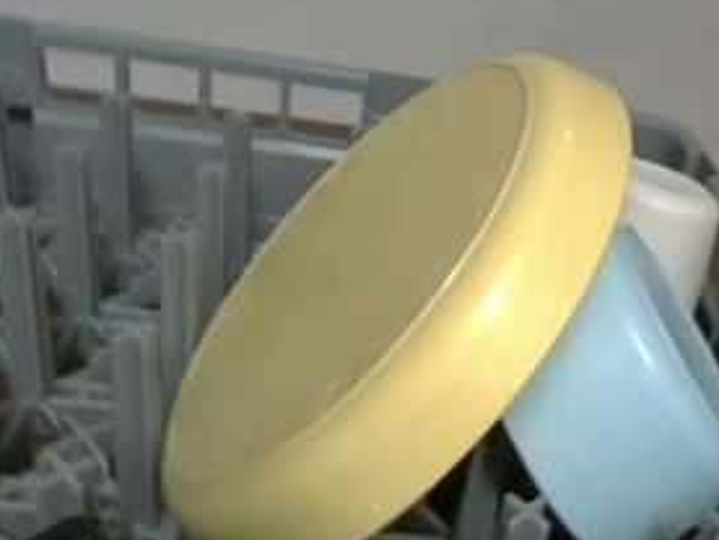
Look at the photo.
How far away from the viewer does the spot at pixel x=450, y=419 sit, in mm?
~177 mm

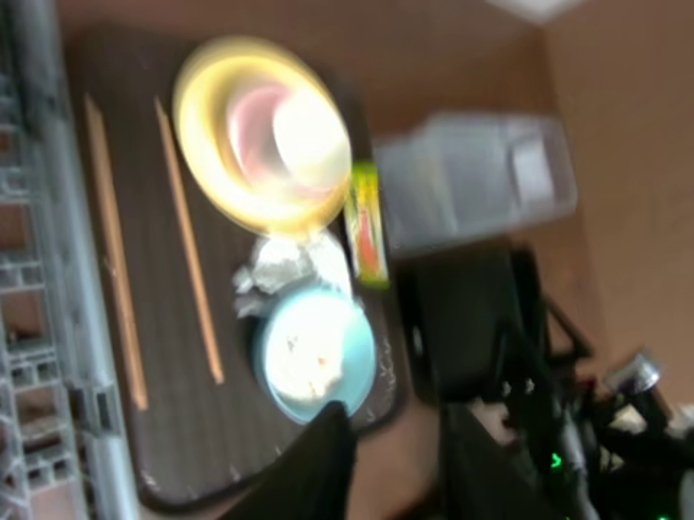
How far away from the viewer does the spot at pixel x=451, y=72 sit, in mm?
~717 mm

